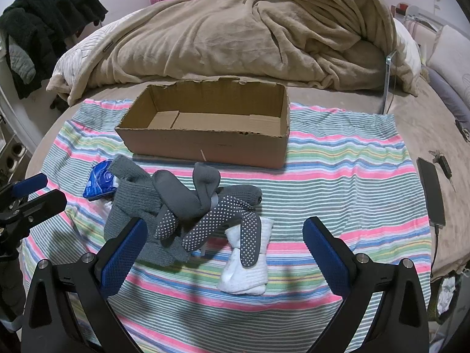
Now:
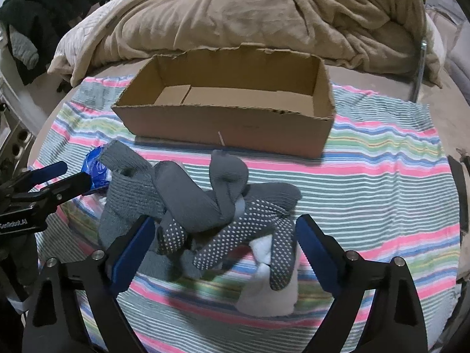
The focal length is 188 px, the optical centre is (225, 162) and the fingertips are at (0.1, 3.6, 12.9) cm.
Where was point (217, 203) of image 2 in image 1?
[198, 198]
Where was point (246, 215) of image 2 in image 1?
[219, 206]
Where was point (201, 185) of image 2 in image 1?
[187, 186]
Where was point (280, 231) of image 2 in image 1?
[247, 220]
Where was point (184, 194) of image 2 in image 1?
[175, 192]
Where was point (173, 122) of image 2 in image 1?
[165, 142]
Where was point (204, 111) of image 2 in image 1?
[189, 134]
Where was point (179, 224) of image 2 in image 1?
[172, 213]
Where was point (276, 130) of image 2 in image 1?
[244, 147]
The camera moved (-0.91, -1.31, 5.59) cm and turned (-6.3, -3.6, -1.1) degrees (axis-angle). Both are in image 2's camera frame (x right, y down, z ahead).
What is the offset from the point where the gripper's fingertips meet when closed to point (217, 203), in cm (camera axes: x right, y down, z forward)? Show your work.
In image 1: (198, 198)
Lens distortion: small
Without the rotation = (198, 198) rotated by (6.3, 3.6, 1.1) degrees = (210, 176)
Shift in y = 176 - 203 = -27 px
Pixels from centre = 176 - 162 = 14 px
Depth = (focal length × move down - pixels from centre × move ahead) / shift = (188 × (-1.31) - 14 × 5.59) / (-27) = (-246.28 - 78.26) / (-27) = -324.54 / (-27) = 12.0 cm
Right of the camera = (x - centre x) × depth / focal length = (217 - 225) × 12.0 / 188 = -0.5 cm
Down from the camera = (y - centre y) × depth / focal length = (203 - 162) × 12.0 / 188 = 2.6 cm
Offset = (right, down, depth) - fingertips = (-0.5, 2.6, 12.0) - (0.1, 3.6, 12.9) = (-0.6, -1.0, -0.9) cm
Would closing now pinch that exact spot? maybe
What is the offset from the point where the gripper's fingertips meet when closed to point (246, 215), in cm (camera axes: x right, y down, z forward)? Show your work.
In image 1: (219, 206)
Lens distortion: small
Without the rotation = (219, 206) rotated by (6.3, 3.6, 1.1) degrees = (230, 185)
Shift in y = 185 - 215 = -30 px
Pixels from centre = 185 - 162 = 23 px
Depth = (focal length × move down - pixels from centre × move ahead) / shift = (188 × (-1.31) - 23 × 5.59) / (-30) = (-246.28 - 128.57) / (-30) = -374.85 / (-30) = 12.5 cm
Right of the camera = (x - centre x) × depth / focal length = (246 - 225) × 12.5 / 188 = 1.4 cm
Down from the camera = (y - centre y) × depth / focal length = (215 - 162) × 12.5 / 188 = 3.5 cm
Offset = (right, down, depth) - fingertips = (1.4, 3.5, 12.5) - (0.1, 3.6, 12.9) = (1.3, -0.1, -0.4) cm
Would closing now pinch that exact spot? yes
